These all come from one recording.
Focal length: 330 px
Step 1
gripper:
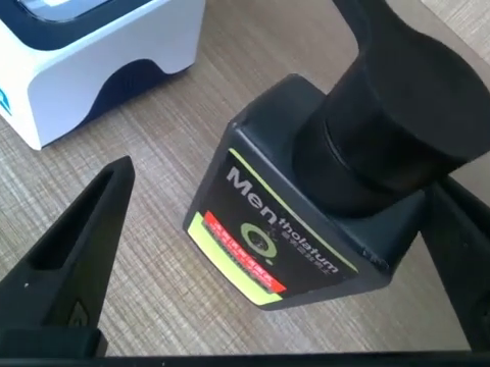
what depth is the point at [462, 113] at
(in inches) 2.6
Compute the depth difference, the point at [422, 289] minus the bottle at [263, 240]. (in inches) 3.5
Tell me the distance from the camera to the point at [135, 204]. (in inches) 6.5
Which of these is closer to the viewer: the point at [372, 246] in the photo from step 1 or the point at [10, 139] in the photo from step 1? point at [372, 246] in the photo from step 1
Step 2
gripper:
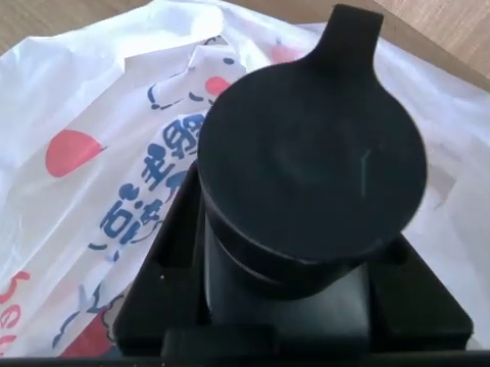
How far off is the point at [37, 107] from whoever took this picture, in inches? 4.9
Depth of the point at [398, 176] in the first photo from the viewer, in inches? 2.7
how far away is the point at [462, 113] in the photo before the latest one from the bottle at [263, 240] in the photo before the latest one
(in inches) 2.7
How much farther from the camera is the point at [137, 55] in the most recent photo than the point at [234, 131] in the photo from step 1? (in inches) 1.6
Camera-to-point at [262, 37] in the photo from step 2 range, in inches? 5.0
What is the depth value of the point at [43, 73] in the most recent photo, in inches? 5.0
